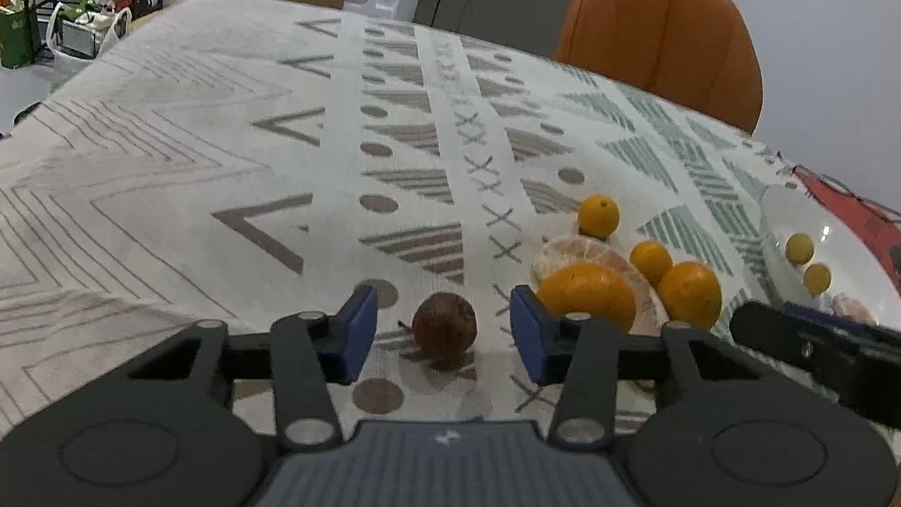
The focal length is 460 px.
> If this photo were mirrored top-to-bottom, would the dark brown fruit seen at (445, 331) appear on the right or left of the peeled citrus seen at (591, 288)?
left
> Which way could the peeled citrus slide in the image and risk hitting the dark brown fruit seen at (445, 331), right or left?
left
